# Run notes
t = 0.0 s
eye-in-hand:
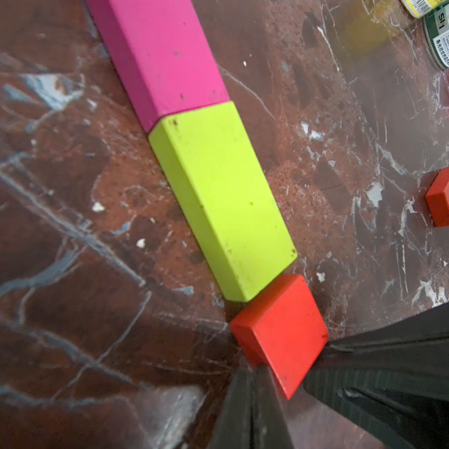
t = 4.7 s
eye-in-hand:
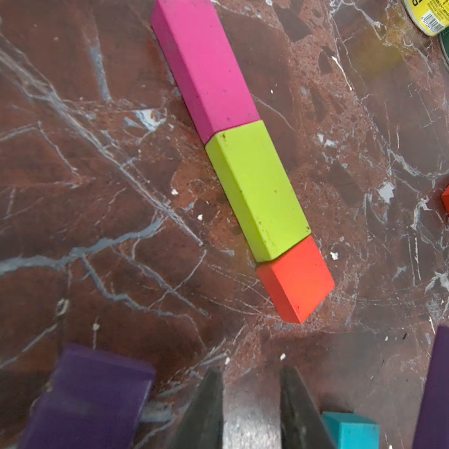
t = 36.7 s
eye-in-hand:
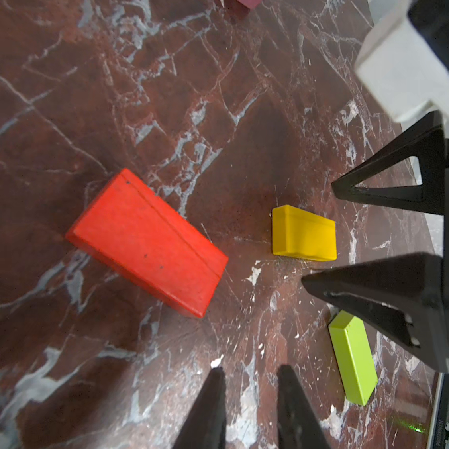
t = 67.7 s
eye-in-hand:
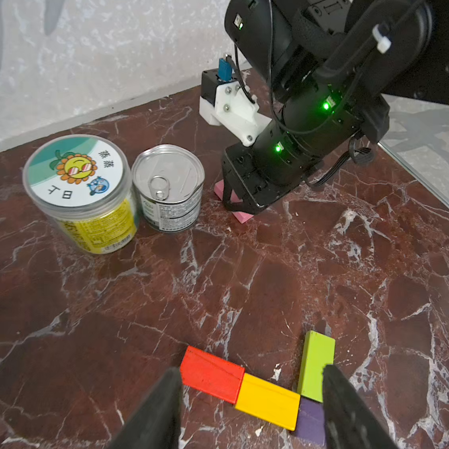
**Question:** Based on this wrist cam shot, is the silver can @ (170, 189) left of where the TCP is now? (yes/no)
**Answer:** Yes

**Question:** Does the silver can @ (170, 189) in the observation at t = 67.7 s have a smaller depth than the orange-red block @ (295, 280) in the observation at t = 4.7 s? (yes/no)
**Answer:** No

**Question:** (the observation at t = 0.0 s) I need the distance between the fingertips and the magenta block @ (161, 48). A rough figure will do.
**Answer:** Roughly 4 inches

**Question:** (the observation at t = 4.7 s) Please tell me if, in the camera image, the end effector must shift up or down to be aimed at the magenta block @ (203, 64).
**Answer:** Up

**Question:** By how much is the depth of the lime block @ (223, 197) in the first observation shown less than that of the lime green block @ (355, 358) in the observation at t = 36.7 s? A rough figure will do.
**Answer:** 5 inches

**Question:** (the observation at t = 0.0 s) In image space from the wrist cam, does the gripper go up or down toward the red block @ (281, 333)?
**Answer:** Up

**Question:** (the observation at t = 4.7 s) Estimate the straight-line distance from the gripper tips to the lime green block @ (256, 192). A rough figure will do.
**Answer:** Roughly 3 inches

